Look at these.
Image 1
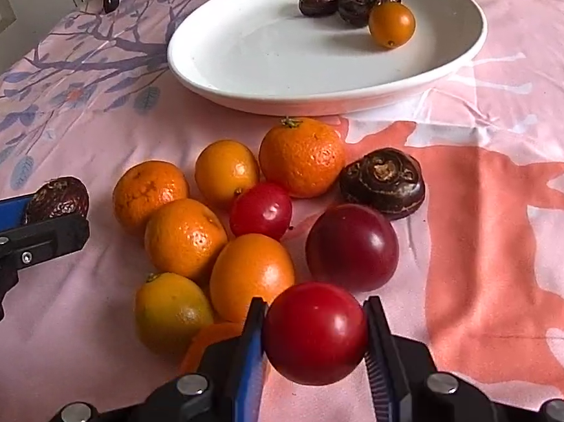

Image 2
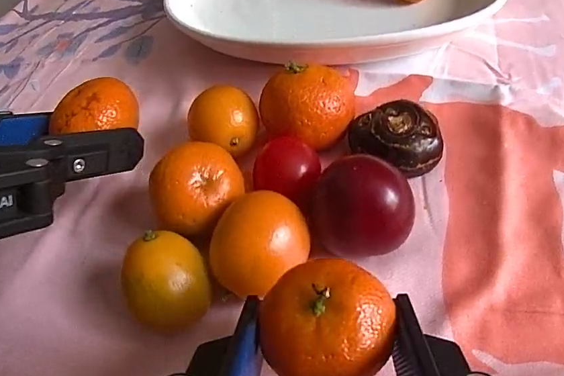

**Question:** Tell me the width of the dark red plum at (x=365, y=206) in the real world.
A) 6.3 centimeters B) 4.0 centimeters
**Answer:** B)

